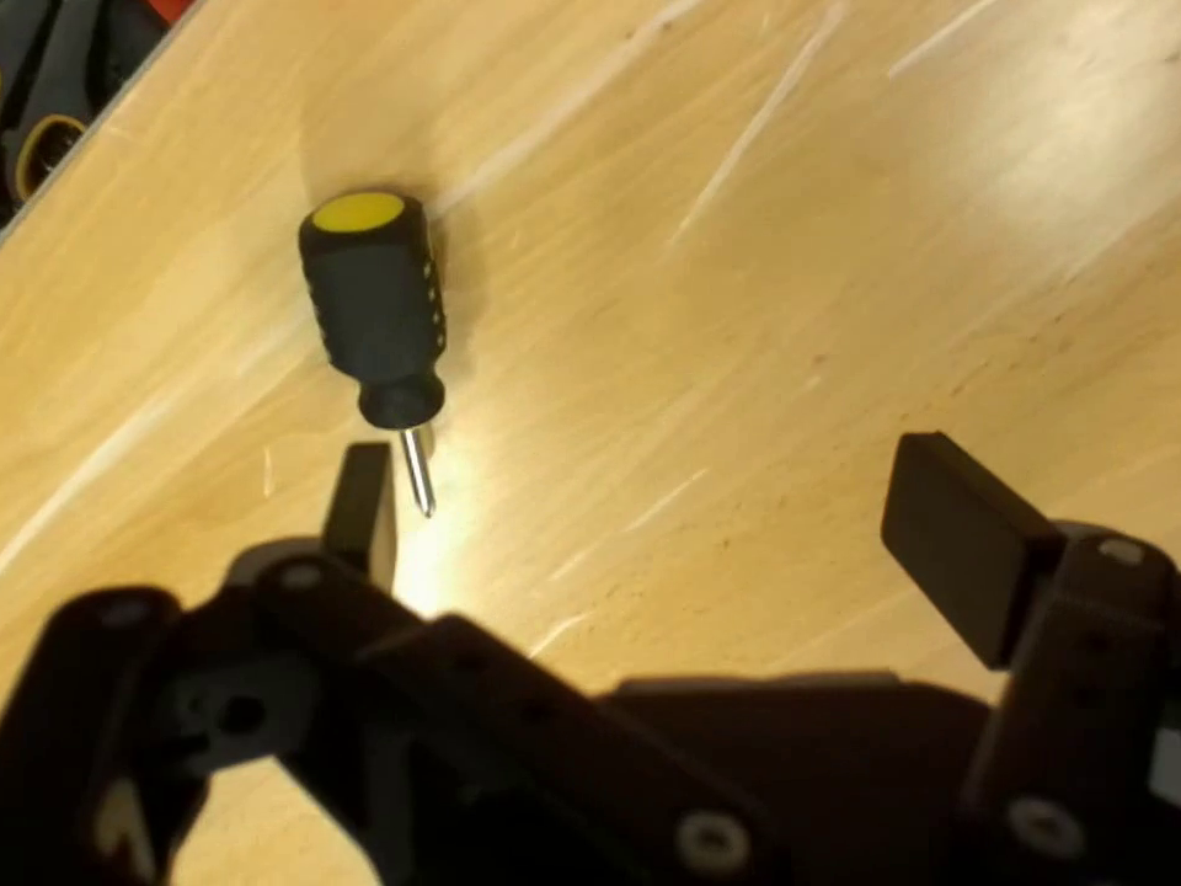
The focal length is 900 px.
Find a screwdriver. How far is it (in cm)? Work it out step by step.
Position in the image: (373, 297)
Opposite edges: (332, 365), (446, 342)
Size in pixels = sqrt((446 - 332)^2 + (365 - 342)^2) = 116 px
Real size ≈ 3.4 cm
Depth = focal length * real size / size in pixels = 900 * 3.4 / 116 = 26.4 cm
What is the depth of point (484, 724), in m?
0.080
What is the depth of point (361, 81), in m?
0.253
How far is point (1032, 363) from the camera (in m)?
0.325
